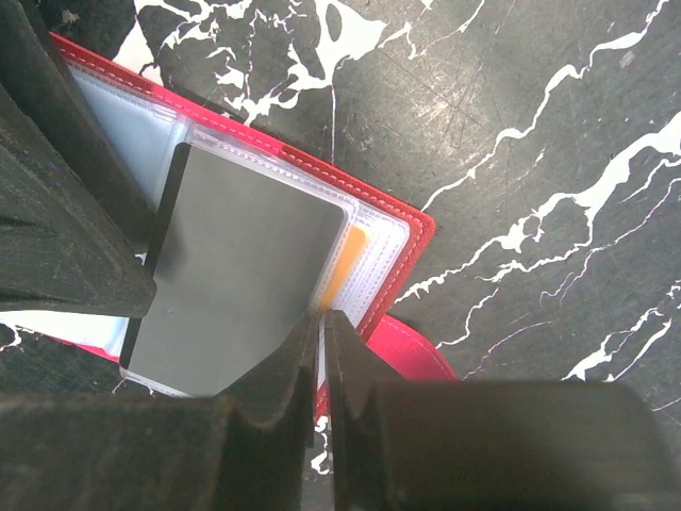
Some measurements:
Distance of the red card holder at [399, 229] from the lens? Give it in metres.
0.150 metres
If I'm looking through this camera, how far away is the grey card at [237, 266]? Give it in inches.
5.6 inches
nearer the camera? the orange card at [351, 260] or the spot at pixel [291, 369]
the spot at pixel [291, 369]
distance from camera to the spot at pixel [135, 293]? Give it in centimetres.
12.6 centimetres
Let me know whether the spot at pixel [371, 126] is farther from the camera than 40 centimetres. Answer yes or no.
no
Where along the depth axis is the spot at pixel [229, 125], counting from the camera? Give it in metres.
0.147 metres
